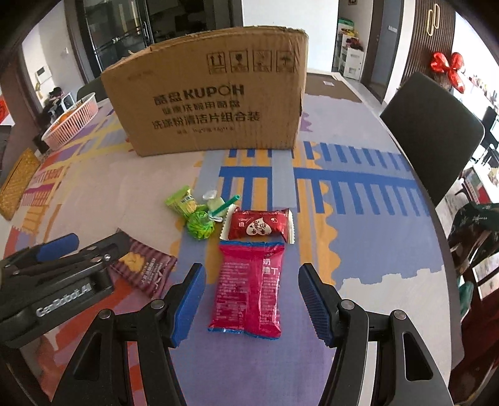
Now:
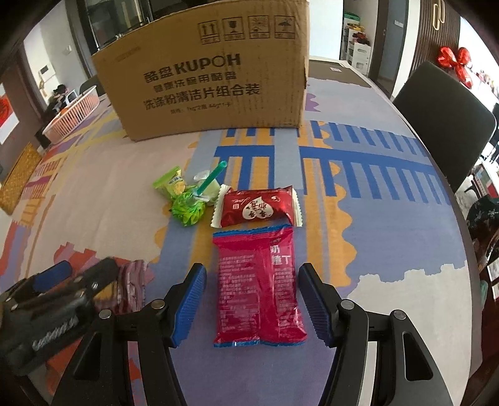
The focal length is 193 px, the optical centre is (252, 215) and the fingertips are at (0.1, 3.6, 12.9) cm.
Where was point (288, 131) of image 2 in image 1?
[284, 153]
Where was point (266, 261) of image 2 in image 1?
[258, 270]
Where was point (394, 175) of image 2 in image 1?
[376, 192]
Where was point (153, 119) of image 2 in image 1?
[161, 138]
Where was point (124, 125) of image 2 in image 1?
[130, 140]
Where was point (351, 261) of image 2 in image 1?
[336, 267]
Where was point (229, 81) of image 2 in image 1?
[233, 108]
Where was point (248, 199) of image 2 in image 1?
[251, 218]
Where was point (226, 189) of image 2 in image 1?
[233, 208]
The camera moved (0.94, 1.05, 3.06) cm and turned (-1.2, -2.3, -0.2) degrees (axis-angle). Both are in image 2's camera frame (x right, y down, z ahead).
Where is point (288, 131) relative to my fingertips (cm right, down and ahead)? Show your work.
In image 1: (284, 153)
Lens distortion: too large to triangulate
Estimated depth ≈ 20.1 cm
Right of the camera ≈ 4.1 cm
Down from the camera ≈ -9.4 cm
From the fingertips = (right, down, depth) - fingertips = (4.1, -9.4, 20.1) - (0.1, 3.6, 12.9) = (4.0, -13.0, 7.2) cm
Between the fingers? no
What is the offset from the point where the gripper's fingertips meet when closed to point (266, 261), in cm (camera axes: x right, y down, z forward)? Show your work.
In image 1: (258, 270)
Lens distortion: small
With the camera's turn undone = (258, 270) rotated by (1.2, 2.3, 0.2) degrees = (266, 266)
Disparity in y = 266 - 261 = 5 px, too small to triangulate
Estimated depth ≈ 11.6 cm
Right of the camera = (x - centre x) * depth / focal length = (266 - 252) * 11.6 / 193 = 0.8 cm
Down from the camera = (y - centre y) * depth / focal length = (261 - 215) * 11.6 / 193 = 2.8 cm
From the fingertips = (right, down, depth) - fingertips = (0.8, 2.8, 11.6) - (0.1, 3.6, 12.9) = (0.7, -0.8, -1.3) cm
Between the fingers? maybe
